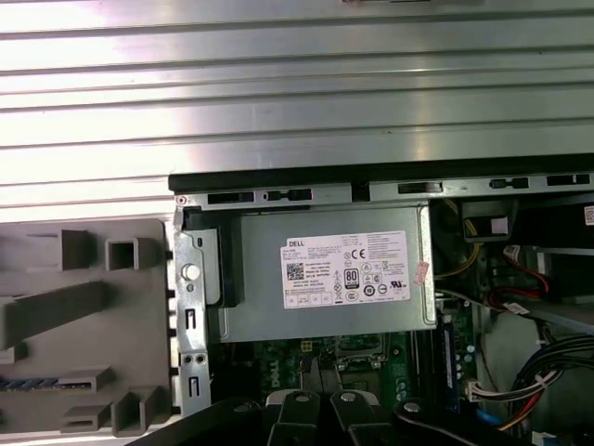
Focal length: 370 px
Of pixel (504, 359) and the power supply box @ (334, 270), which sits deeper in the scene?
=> pixel (504, 359)
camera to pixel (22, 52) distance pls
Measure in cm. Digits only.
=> 38.3
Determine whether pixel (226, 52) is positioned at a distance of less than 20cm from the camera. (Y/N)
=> N
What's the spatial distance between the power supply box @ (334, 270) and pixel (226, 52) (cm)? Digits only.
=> 28.6
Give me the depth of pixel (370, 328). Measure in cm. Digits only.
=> 22.4
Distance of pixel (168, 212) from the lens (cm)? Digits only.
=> 38.1
